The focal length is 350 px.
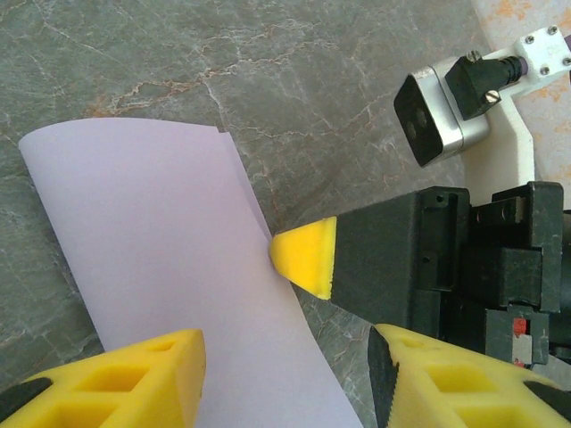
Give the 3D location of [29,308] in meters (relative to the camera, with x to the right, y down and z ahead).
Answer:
(-0.085, 0.032, 0.118)

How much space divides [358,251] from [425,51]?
12.66 inches

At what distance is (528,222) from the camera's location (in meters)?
0.114

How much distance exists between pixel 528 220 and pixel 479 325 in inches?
1.50

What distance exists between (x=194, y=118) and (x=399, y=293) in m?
0.127

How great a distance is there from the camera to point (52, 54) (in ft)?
0.473

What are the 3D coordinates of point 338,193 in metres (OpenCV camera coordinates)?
(0.037, -0.013, 0.226)

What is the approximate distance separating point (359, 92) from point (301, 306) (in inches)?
6.90

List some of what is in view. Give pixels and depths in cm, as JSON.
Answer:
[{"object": "paper", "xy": [161, 232], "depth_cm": 14.9}]

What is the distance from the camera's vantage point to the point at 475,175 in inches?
6.47

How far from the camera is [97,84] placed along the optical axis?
0.152 meters

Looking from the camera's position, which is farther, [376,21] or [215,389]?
[376,21]

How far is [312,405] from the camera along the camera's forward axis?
173 millimetres

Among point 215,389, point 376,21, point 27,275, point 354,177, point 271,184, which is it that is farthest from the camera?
point 376,21

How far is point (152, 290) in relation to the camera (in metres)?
0.140

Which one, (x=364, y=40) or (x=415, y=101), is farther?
(x=364, y=40)

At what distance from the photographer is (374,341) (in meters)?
0.087

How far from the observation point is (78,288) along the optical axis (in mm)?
128
